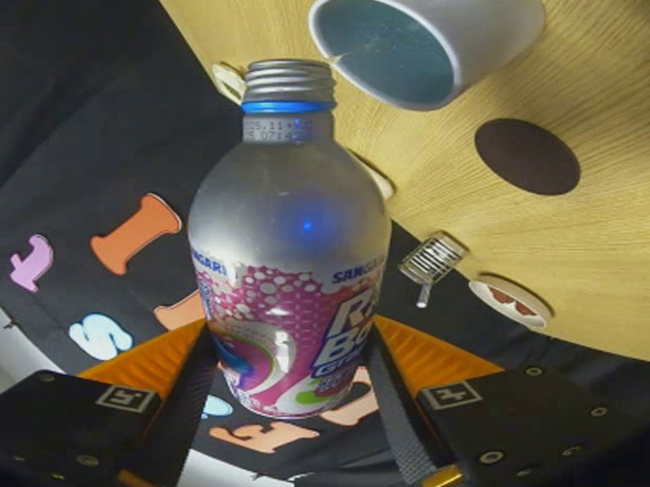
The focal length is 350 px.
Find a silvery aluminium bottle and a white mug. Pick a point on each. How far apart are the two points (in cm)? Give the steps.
Silvery aluminium bottle: at (291, 228), depth ~ 8.6 cm
White mug: at (455, 11), depth ~ 7.8 cm
Difference in the image plane ~ 8.7 cm
Depth difference = 8.6 - 7.8 = 0.8 cm
Distance = sqrt(difference in the image plane**2 + depth difference**2) = sqrt(8.7**2 + 0.8**2) = 8.7 cm
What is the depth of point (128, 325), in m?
0.660
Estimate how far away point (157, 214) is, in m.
0.656
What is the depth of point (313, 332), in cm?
9.7
